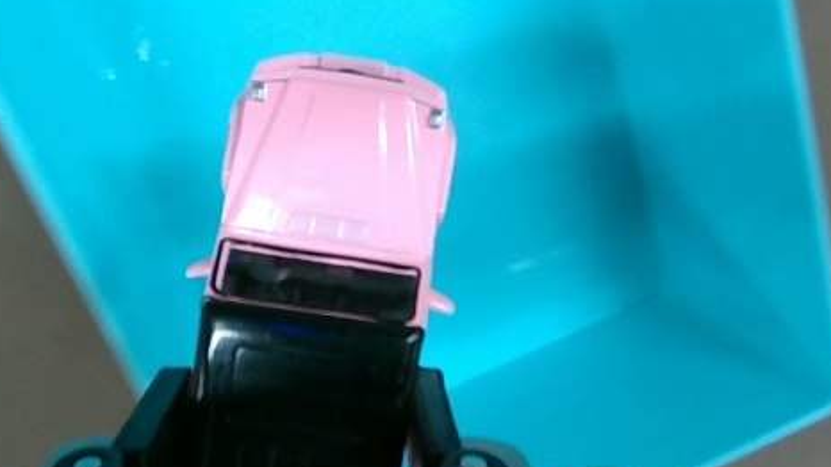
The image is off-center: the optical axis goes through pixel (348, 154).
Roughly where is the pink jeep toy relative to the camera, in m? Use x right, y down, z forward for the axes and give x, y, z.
(-0.001, -0.003, 0.146)

